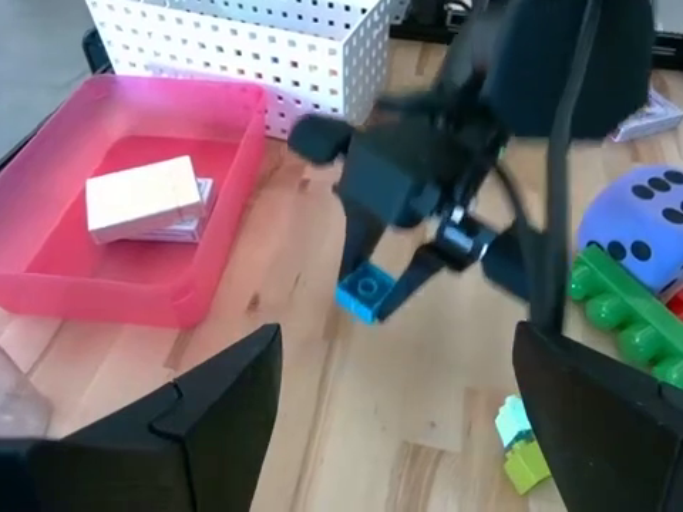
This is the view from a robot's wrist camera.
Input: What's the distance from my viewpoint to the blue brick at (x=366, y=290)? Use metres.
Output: around 0.315 metres
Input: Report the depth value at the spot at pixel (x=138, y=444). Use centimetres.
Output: around 5.6 centimetres
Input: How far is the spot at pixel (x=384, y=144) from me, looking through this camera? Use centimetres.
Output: around 22.0 centimetres
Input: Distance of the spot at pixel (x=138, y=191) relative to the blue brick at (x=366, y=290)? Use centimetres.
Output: around 22.4 centimetres
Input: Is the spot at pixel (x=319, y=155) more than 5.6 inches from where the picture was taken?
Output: yep
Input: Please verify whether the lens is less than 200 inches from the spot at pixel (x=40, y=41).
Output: yep
